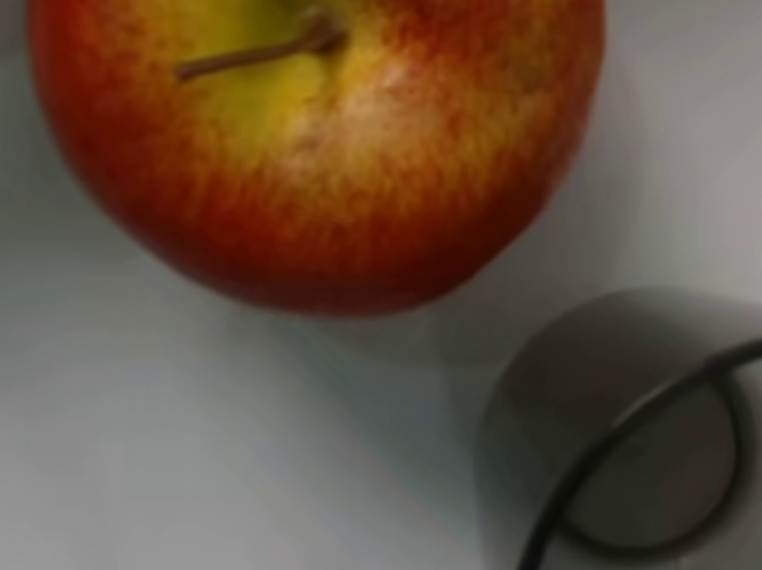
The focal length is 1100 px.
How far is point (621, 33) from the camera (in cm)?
22.1
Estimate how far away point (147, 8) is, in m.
0.135
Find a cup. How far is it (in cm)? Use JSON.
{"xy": [688, 476], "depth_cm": 23.4}
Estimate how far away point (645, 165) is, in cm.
22.4
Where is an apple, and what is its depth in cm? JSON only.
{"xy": [317, 69], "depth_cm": 14.1}
